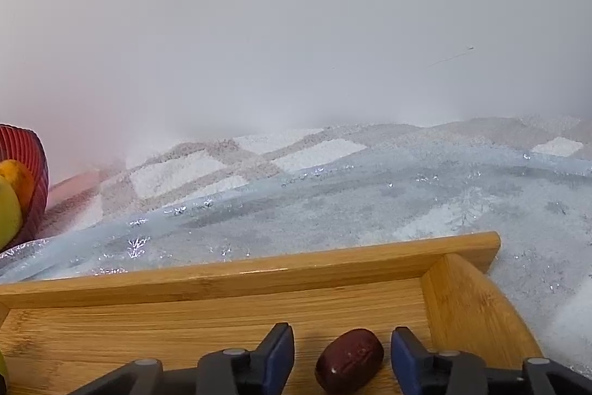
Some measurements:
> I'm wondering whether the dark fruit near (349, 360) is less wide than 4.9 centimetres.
yes
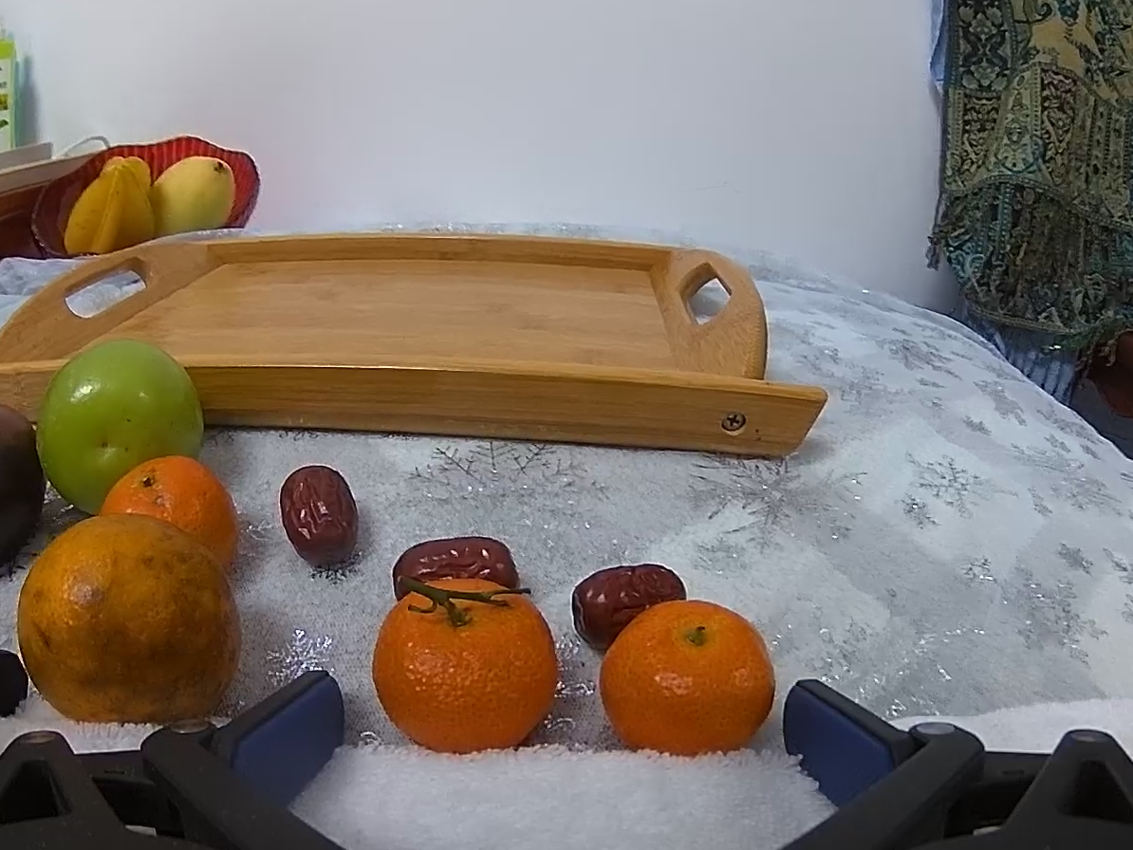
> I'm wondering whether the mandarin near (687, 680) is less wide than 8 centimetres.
yes
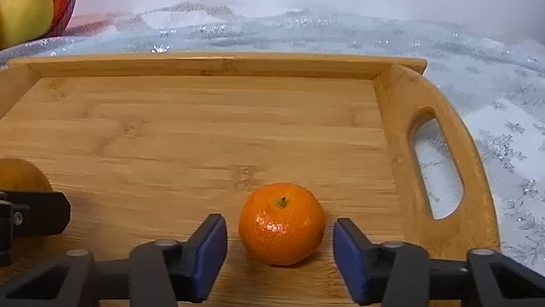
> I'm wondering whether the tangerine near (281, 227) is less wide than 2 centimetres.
no
